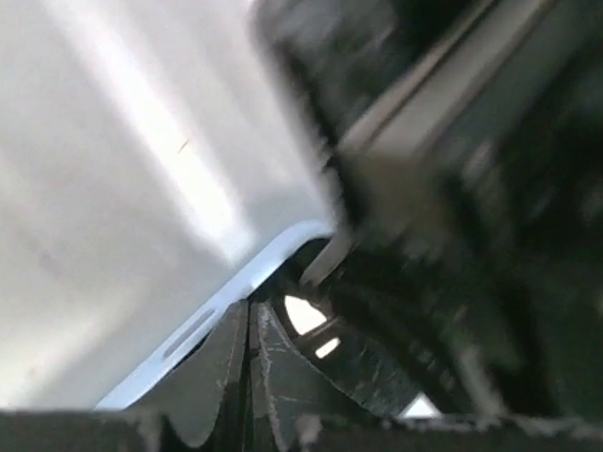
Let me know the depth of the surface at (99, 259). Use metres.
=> 0.142 m
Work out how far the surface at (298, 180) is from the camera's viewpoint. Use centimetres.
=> 16.6 cm
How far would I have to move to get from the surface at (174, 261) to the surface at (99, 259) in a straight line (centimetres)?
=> 2.0 cm
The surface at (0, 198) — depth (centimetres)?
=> 12.8 cm
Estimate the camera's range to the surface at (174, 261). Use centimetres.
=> 15.1 cm
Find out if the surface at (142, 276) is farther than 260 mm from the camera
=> no
